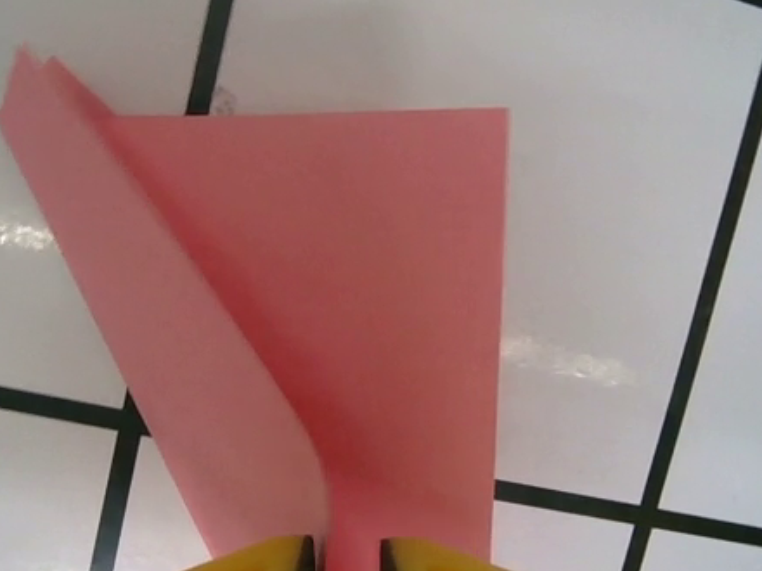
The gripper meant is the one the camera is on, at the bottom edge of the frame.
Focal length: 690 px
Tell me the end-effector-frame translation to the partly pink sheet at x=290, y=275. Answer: 10 mm to the left, 27 mm up, 38 mm forward
